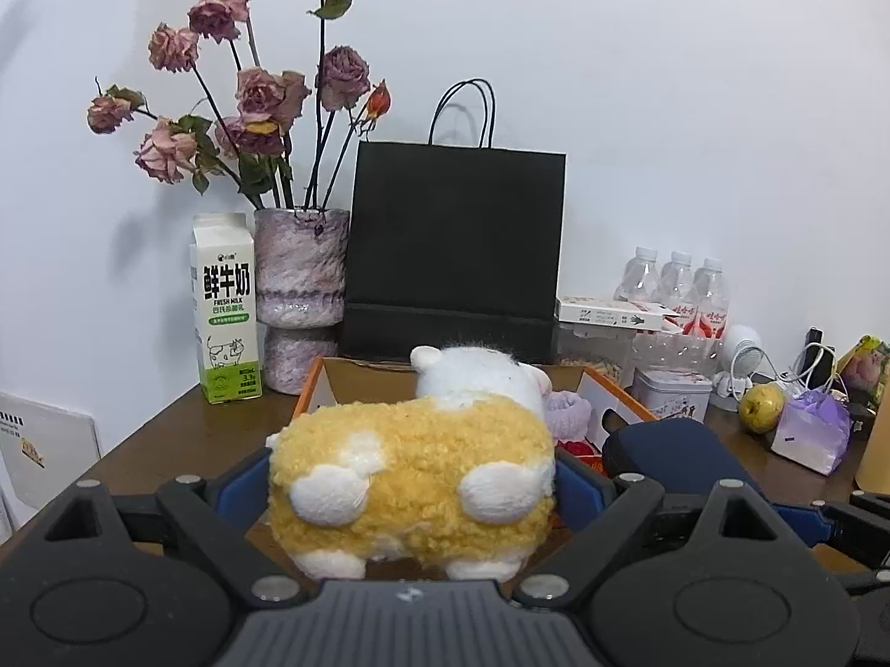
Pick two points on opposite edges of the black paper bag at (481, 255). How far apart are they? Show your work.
Real size ≈ 24.8 cm
Edge pixels: (348, 247), (557, 261)
Size in the image = sqrt((557 - 348)^2 + (261 - 247)^2) = 209 px
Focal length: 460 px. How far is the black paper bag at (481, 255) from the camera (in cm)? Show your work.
Distance from the camera = focal length * real size / size in the image = 460 * 24.8 / 209 = 54.6 cm
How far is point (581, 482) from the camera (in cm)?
11.3
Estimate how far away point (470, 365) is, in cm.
18.0
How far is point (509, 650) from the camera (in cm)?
4.7
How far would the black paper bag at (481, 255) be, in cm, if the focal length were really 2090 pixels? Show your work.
Distance from the camera = focal length * real size / size in the image = 2090 * 24.8 / 209 = 248.0 cm
